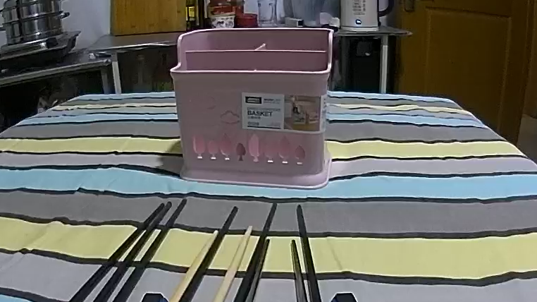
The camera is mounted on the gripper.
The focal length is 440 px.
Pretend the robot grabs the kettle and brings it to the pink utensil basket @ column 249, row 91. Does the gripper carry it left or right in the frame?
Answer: Left
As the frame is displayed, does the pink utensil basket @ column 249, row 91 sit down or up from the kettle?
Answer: Down
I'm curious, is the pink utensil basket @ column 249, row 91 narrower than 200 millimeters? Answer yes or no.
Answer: Yes
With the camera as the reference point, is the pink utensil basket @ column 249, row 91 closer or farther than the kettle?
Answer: Closer
